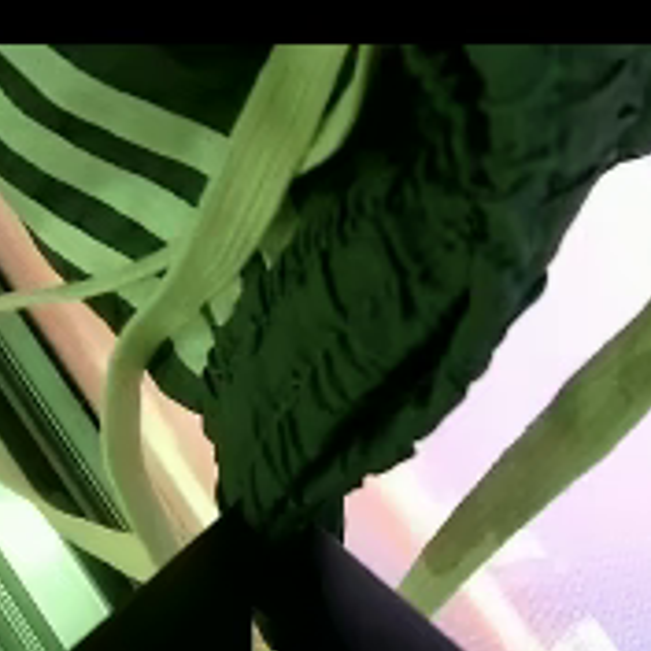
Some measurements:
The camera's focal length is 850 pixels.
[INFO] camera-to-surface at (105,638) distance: 10 cm.
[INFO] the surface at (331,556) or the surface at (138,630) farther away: The surface at (331,556).
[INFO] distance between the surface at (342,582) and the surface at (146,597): 3 cm.
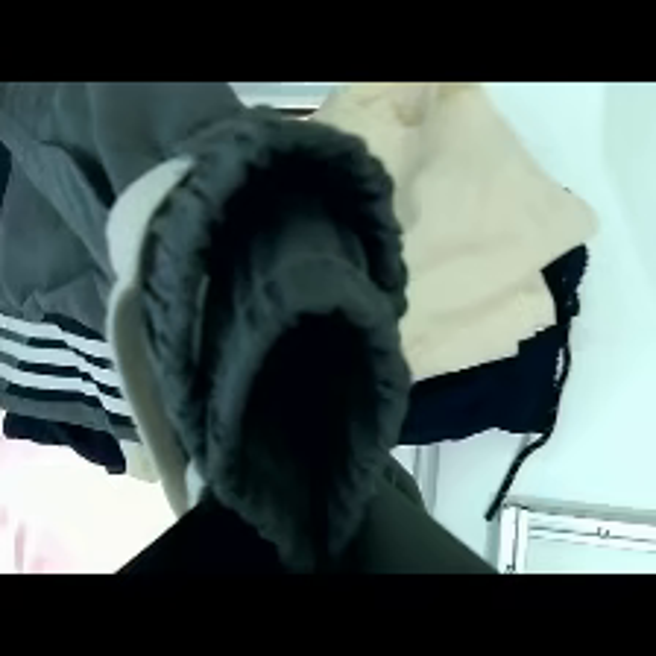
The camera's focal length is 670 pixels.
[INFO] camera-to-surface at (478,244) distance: 51 cm.
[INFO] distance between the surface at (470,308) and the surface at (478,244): 5 cm.
